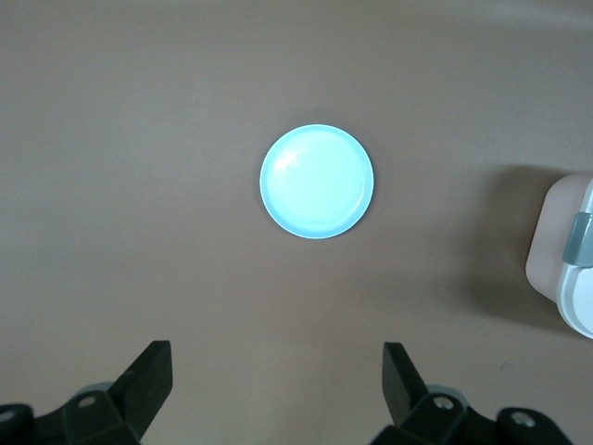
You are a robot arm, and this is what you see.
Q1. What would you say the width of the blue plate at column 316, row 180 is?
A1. Just about 0.184 m.

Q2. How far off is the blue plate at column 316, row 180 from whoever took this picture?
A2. 0.598 m from the camera.

